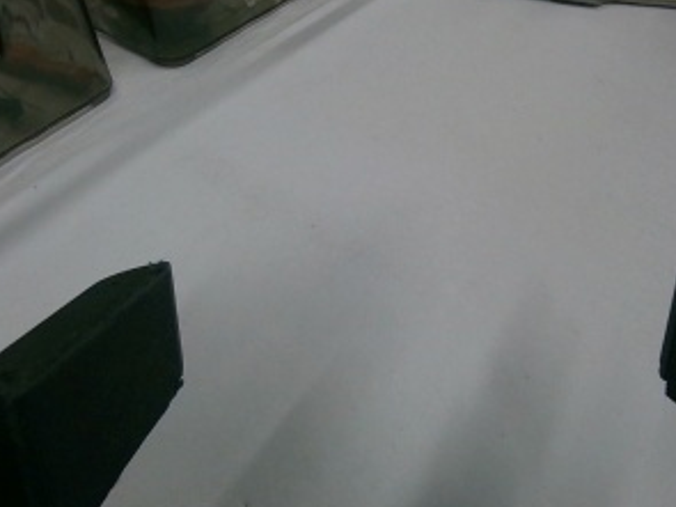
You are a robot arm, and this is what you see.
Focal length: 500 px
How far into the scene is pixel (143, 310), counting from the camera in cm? 7.7cm.
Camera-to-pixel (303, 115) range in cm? 20.3cm.
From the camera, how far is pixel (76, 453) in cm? 6.4cm.
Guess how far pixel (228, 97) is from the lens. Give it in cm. 20.8cm.
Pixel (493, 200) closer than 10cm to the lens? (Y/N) N.
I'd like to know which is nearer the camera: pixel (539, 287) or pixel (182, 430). Pixel (182, 430).
